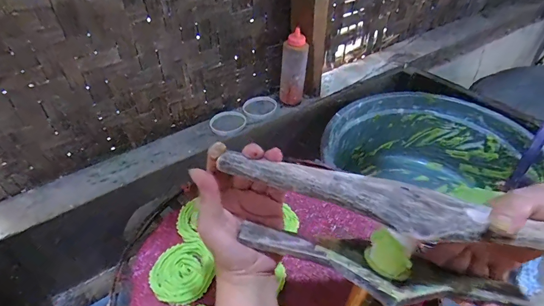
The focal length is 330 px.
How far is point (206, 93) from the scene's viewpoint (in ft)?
2.64

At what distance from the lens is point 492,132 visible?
70.1cm

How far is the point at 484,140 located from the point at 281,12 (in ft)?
1.73

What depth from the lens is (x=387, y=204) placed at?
0.26 m

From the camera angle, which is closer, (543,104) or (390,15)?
(543,104)

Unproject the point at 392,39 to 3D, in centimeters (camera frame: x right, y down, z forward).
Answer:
(40.4, -38.2, 111.7)

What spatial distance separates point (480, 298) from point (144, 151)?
679 mm

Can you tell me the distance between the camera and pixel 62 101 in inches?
24.53

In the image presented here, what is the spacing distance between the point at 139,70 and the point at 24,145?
257 mm

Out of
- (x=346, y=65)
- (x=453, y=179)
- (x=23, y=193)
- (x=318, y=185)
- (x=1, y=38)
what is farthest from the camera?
(x=346, y=65)

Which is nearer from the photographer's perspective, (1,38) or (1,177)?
(1,38)

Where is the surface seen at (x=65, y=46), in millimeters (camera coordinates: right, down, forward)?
(-354, -182, 569)

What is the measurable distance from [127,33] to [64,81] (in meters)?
0.14

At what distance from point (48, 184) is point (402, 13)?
110.4cm

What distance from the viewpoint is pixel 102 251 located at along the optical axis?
24.19 inches

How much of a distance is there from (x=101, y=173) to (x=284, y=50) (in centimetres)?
49.4

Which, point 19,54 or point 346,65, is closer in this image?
point 19,54

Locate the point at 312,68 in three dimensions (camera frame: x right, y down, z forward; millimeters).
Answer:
(101, -211, 830)

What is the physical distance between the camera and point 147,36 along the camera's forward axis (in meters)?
0.64

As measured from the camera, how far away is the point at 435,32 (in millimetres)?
1133

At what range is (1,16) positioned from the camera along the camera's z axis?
502mm

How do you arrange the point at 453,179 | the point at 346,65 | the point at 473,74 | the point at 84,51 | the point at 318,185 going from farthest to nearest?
the point at 473,74
the point at 346,65
the point at 453,179
the point at 84,51
the point at 318,185

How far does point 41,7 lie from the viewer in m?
0.52
